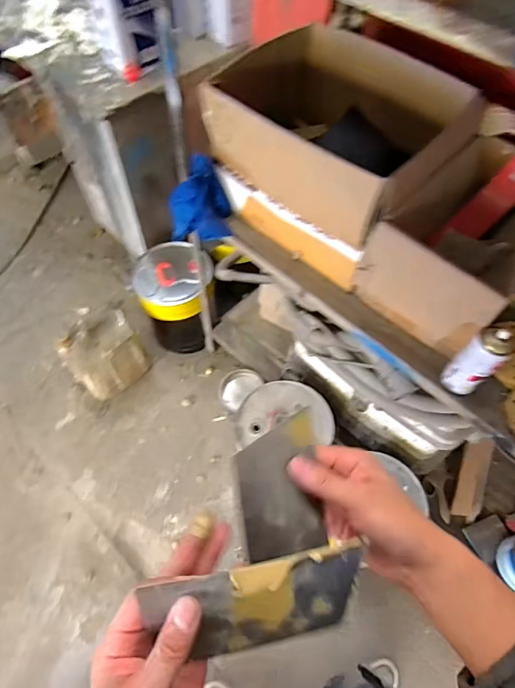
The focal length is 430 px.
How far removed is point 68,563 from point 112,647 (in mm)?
1298

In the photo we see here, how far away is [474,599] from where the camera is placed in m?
0.30

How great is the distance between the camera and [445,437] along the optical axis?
102.7 centimetres

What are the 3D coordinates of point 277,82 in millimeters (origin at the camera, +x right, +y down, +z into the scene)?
(47, -611, 1014)

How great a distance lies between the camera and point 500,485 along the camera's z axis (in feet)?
4.17

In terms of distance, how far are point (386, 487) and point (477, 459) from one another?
101.7cm

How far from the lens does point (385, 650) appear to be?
1171 millimetres

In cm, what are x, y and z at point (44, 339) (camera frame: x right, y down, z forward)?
(-83.6, -1.9, 170.4)

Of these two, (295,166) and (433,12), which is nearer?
(433,12)

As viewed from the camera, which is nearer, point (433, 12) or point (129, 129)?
point (433, 12)

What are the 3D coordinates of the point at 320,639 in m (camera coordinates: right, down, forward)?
(0.175, 0.820, 1.205)

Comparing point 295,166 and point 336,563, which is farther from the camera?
point 295,166

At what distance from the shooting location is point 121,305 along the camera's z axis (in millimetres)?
1724

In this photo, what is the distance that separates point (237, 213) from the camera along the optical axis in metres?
1.05

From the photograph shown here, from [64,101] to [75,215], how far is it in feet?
2.55

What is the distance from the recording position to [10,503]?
1436 millimetres

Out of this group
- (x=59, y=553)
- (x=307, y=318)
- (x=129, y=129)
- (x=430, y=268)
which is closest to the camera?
(x=430, y=268)

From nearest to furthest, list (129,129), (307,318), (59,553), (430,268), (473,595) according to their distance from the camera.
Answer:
(473,595) → (430,268) → (307,318) → (129,129) → (59,553)

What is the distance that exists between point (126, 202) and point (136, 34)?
0.45 metres

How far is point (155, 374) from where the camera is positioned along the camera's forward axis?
1.66m

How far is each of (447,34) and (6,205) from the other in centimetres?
216.4

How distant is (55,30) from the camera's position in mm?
1197

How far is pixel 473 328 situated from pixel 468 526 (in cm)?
75.5
